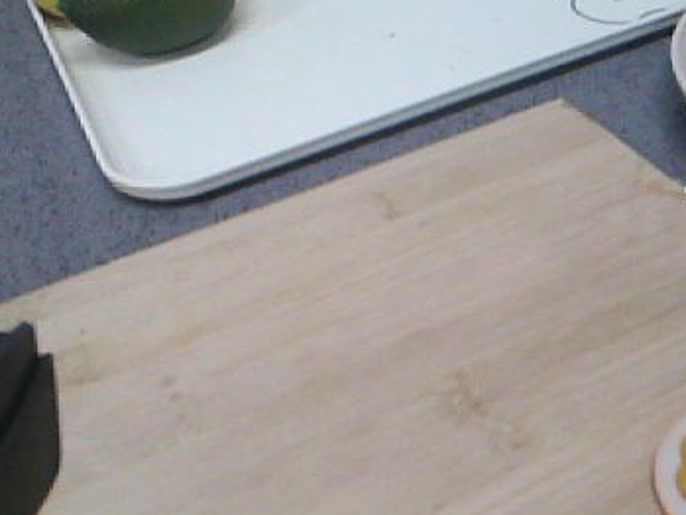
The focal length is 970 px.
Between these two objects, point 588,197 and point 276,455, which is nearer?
point 276,455

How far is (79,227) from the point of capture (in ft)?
1.29

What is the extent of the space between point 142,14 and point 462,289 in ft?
0.73

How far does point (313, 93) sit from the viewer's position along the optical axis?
445mm

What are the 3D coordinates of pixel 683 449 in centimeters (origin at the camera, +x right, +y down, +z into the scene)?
(9.2, 5.2, 26.7)

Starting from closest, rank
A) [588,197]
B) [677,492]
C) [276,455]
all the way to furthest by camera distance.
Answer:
[677,492], [276,455], [588,197]

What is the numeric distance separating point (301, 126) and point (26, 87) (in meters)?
0.15

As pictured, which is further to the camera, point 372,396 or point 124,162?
point 124,162

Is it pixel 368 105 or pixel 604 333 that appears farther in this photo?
pixel 368 105

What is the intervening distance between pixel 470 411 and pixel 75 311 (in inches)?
5.49

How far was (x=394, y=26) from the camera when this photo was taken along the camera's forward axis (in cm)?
48.5

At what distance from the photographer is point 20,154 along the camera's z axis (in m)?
0.44

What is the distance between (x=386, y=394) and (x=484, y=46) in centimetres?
22.6

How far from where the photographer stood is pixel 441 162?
1.243 ft

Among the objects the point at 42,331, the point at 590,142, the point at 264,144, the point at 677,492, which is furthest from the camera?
the point at 264,144

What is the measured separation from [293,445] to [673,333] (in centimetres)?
12.2

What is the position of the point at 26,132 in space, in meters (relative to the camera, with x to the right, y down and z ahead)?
(-0.145, -0.058, 0.449)

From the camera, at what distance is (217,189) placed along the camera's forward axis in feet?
1.32

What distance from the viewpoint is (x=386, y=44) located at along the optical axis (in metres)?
0.47

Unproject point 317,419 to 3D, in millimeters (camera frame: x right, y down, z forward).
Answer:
(-7, 48, 293)

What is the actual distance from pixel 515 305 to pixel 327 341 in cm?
6.3

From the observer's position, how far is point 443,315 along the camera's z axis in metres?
0.32

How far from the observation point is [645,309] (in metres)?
0.31
